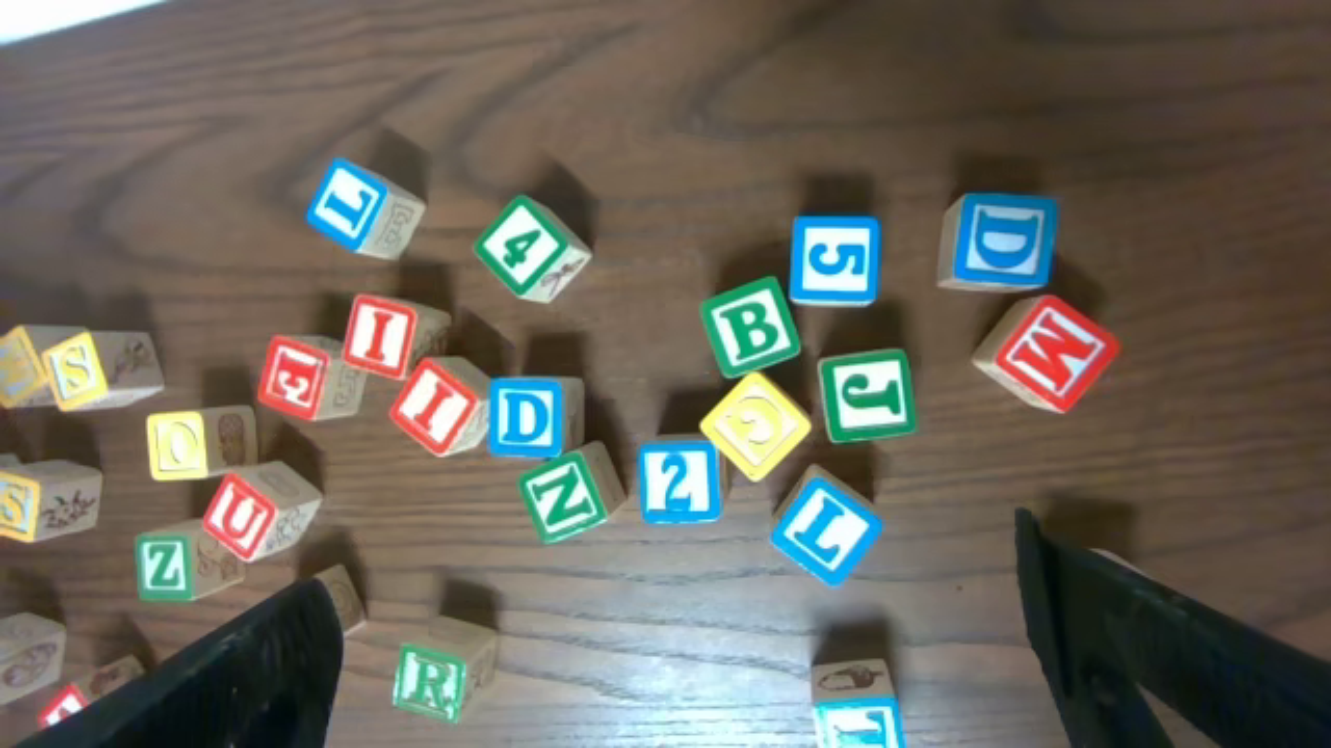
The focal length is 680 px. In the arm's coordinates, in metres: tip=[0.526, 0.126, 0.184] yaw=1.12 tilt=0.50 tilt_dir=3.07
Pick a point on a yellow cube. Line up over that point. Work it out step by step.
Yellow cube: at (755, 424)
Going straight down, the gripper lands at: (743, 480)
Error right in the picture ≈ 0.005 m
Error up in the picture ≈ 0.020 m
Picture right, in the arm's axes = (cos(yaw), sin(yaw)) = (cos(1.12), sin(1.12)) = (0.436, 0.900)
Picture up, in the arm's axes = (-sin(yaw), cos(yaw)) = (-0.900, 0.436)
Move = error right * picture right + error up * picture up = 0.005 * (0.436, 0.900) + 0.020 * (-0.900, 0.436) = (-0.016, 0.013) m
Target = tip + move = (0.526, 0.126) + (-0.016, 0.013) = (0.510, 0.139) m
Distance to move = sqrt((-0.016)^2 + 0.013^2) = 0.021 m
Lined up before moving (within 0.02 m)? 0.021 >= 0.02, so no
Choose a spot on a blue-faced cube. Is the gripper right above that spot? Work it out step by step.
Blue-faced cube: at (1001, 227)
Going straight down, the gripper lands at: (743, 480)
Error right in the picture ≈ 0.088 m
Error up in the picture ≈ 0.089 m
Picture right, in the arm's axes = (cos(yaw), sin(yaw)) = (cos(1.12), sin(1.12)) = (0.436, 0.900)
Picture up, in the arm's axes = (-sin(yaw), cos(yaw)) = (-0.900, 0.436)
Move = error right * picture right + error up * picture up = 0.088 * (0.436, 0.900) + 0.089 * (-0.900, 0.436) = (-0.042, 0.118) m
Target = tip + move = (0.526, 0.126) + (-0.042, 0.118) = (0.484, 0.244) m
Distance to move = sqrt((-0.042)^2 + 0.118^2) = 0.125 m
Lined up (within 0.02 m)? 0.125 >= 0.02, so no
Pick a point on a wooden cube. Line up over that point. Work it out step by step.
Wooden cube: at (200, 439)
Going straight down, the gripper lands at: (743, 480)
Error right in the picture ≈ -0.239 m
Error up in the picture ≈ 0.009 m
Picture right, in the arm's axes = (cos(yaw), sin(yaw)) = (cos(1.12), sin(1.12)) = (0.436, 0.900)
Picture up, in the arm's axes = (-sin(yaw), cos(yaw)) = (-0.900, 0.436)
Move = error right * picture right + error up * picture up = -0.239 * (0.436, 0.900) + 0.009 * (-0.900, 0.436) = (-0.112, -0.211) m
Target = tip + move = (0.526, 0.126) + (-0.112, -0.211) = (0.414, -0.085) m
Distance to move = sqrt((-0.112)^2 + (-0.211)^2) = 0.239 m
Lined up before moving (within 0.02 m)? 0.239 >= 0.02, so no
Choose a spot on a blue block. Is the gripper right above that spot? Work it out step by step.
Blue block: at (354, 190)
Going straight down, the gripper lands at: (743, 480)
Error right in the picture ≈ -0.159 m
Error up in the picture ≈ 0.114 m
Picture right, in the arm's axes = (cos(yaw), sin(yaw)) = (cos(1.12), sin(1.12)) = (0.436, 0.900)
Picture up, in the arm's axes = (-sin(yaw), cos(yaw)) = (-0.900, 0.436)
Move = error right * picture right + error up * picture up = -0.159 * (0.436, 0.900) + 0.114 * (-0.900, 0.436) = (-0.172, -0.093) m
Target = tip + move = (0.526, 0.126) + (-0.172, -0.093) = (0.354, 0.033) m
Distance to move = sqrt((-0.172)^2 + (-0.093)^2) = 0.196 m
Lined up (within 0.02 m)? 0.196 >= 0.02, so no
